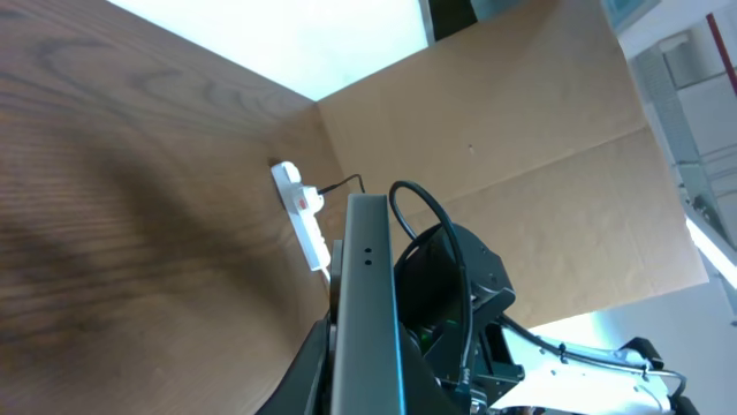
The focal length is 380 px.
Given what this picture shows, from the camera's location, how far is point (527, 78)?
949 millimetres

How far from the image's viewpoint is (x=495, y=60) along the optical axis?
3.166 ft

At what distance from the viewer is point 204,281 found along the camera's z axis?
427 mm

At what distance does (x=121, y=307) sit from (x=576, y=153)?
984mm

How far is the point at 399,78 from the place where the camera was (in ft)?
3.422

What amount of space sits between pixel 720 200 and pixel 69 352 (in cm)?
371.5

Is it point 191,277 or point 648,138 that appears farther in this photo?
point 648,138

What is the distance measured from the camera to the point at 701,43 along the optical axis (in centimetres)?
266.7

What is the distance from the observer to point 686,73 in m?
2.702

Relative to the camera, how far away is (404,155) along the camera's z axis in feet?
3.457

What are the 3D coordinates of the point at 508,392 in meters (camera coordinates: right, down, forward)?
(0.107, 0.144, 0.290)

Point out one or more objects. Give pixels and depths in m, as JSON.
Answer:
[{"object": "socket", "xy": [302, 213], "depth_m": 0.680}, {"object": "cardboard wall", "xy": [495, 151], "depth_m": 0.987}, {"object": "phone", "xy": [369, 301], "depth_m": 0.084}]

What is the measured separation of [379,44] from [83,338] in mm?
818

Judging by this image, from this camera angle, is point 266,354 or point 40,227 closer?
point 40,227

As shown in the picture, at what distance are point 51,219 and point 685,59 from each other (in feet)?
12.026

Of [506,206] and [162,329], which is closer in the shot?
[162,329]

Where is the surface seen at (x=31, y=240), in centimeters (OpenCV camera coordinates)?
(-25.2, 2.4, 27.5)

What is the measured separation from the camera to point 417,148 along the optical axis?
3.418ft
